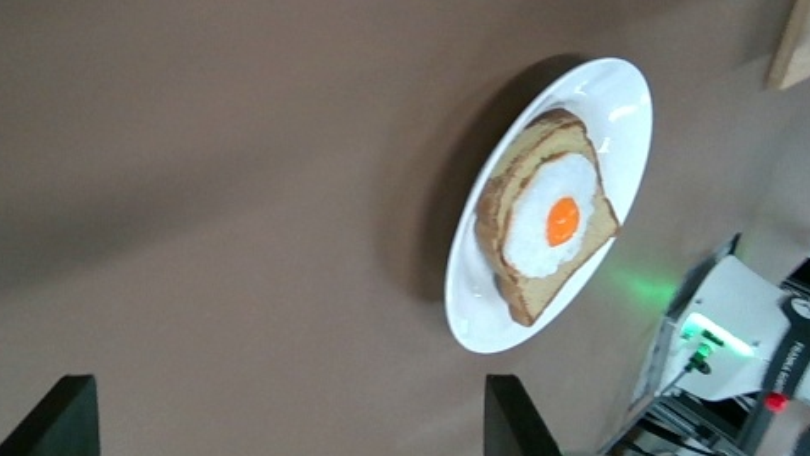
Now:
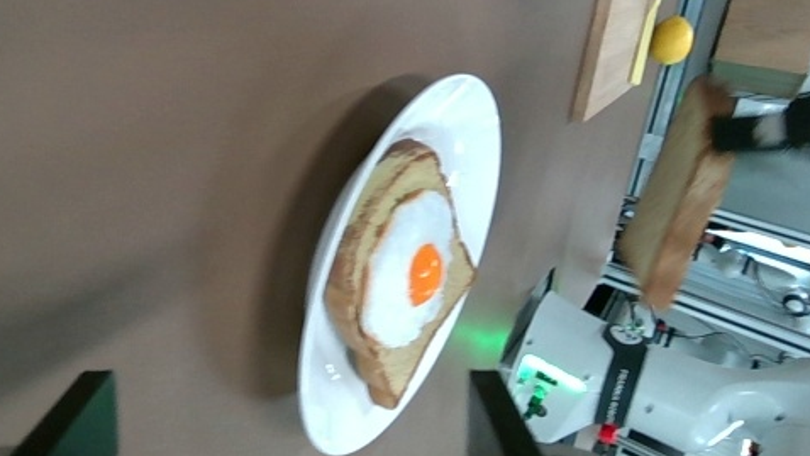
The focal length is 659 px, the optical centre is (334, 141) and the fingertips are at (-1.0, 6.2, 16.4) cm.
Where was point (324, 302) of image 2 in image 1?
[474, 234]
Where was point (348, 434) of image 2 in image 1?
[487, 341]
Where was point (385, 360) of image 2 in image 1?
[523, 286]
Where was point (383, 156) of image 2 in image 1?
[532, 123]
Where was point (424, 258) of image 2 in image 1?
[562, 208]
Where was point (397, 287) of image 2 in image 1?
[535, 229]
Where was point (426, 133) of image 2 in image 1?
[576, 104]
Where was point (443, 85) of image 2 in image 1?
[590, 67]
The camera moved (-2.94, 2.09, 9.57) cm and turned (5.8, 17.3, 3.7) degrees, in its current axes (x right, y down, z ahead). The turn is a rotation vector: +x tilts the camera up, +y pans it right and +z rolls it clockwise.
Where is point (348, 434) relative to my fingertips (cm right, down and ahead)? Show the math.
In image 1: (487, 341)
Lens distortion: small
Without the rotation = (487, 341) rotated by (-5.8, -17.3, -3.7) degrees = (302, 406)
Parallax in x = 302 - 348 = -46 px
Pixels from centre = 302 - 334 = -32 px
Depth = (focal length * move right - pixels from centre * move ahead) / parallax = (659 * (-2.94) - (-32) * 9.57) / (-46) = (-1937.46 - (-306.24)) / (-46) = -1631.22 / (-46) = 35.5 cm
Right of the camera: about 0.8 cm
Down from the camera: about 15.9 cm
From the fingertips = (right, down, depth) - fingertips = (0.8, 15.9, 35.5) - (-1.0, 6.2, 16.4) = (1.8, 9.7, 19.1) cm
If I closed now, would that point be between the fingertips? no
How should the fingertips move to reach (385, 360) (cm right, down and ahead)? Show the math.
In image 1: (523, 286)
Lens distortion: small
Without the rotation = (523, 286) rotated by (-5.8, -17.3, -3.7) degrees = (332, 344)
Parallax in x = 332 - 385 = -53 px
Pixels from centre = 332 - 334 = -2 px
Depth = (focal length * move right - pixels from centre * move ahead) / parallax = (659 * (-2.94) - (-2) * 9.57) / (-53) = (-1937.46 - (-19.14)) / (-53) = -1918.32 / (-53) = 36.2 cm
Right of the camera = (x - centre x) * depth / focal length = (385 - 334) * 36.2 / 659 = 2.8 cm
Down from the camera = (y - centre y) * depth / focal length = (360 - 141) * 36.2 / 659 = 12.0 cm
From the fingertips = (right, down, depth) - fingertips = (2.8, 12.0, 36.2) - (-1.0, 6.2, 16.4) = (3.8, 5.8, 19.8) cm
If I closed now, would that point be between the fingertips? no
